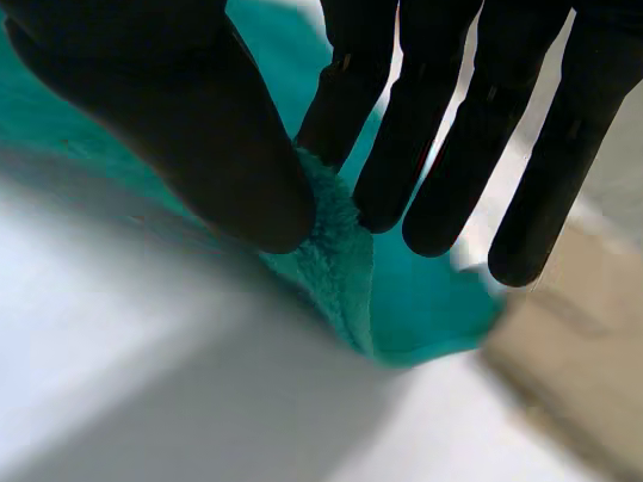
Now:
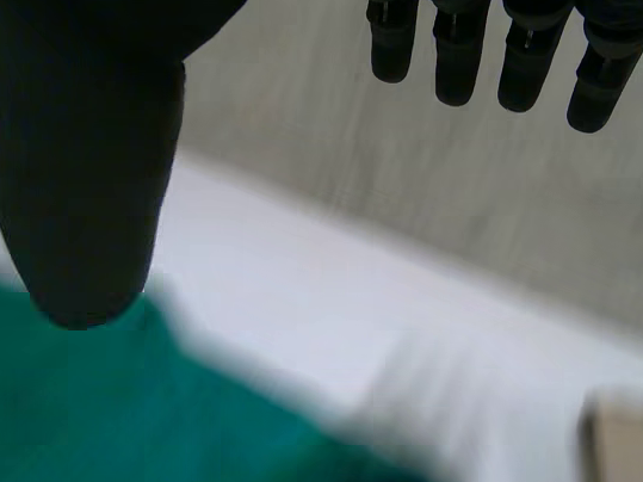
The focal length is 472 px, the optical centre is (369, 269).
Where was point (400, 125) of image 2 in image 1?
out of view
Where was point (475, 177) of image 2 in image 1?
hidden
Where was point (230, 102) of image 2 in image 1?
out of view
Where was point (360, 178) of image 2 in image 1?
out of view
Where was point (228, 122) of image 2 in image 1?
out of view
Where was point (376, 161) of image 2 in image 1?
out of view
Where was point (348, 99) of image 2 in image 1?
out of view
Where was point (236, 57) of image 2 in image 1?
out of view
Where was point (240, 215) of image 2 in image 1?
out of view
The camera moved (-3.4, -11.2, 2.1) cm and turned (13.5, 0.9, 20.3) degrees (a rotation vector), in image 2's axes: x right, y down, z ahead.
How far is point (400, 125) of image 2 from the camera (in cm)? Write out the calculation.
Match in image 1: out of view, so can't triangulate
Depth by eye ~ 63.3 cm
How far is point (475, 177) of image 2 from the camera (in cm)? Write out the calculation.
Match in image 1: hidden, so can't triangulate
Depth by eye ~ 61.7 cm
